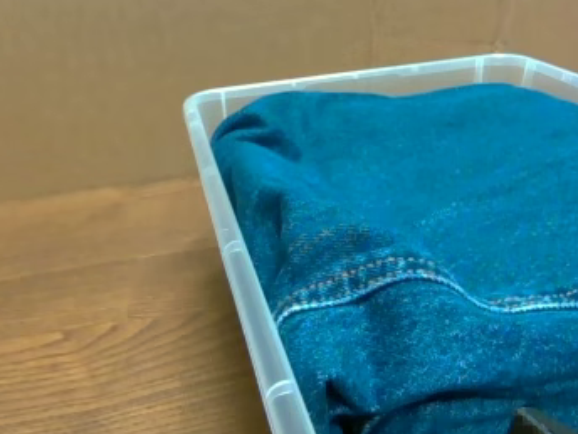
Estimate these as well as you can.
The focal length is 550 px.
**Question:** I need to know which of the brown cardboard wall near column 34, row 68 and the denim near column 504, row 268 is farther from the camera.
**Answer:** brown cardboard wall

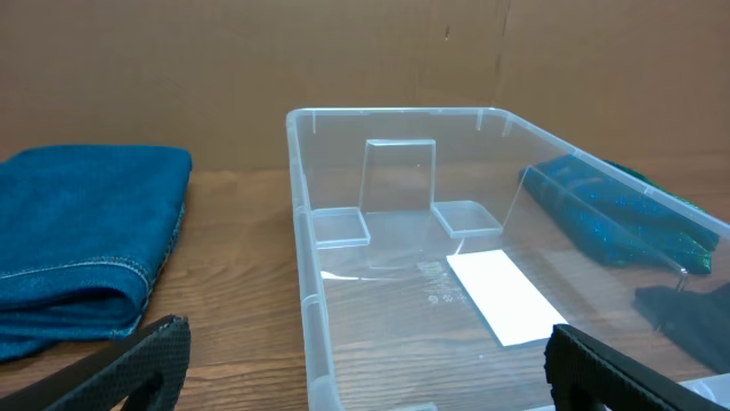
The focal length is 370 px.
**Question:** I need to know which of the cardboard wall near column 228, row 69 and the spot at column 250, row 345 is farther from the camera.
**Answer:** cardboard wall near column 228, row 69

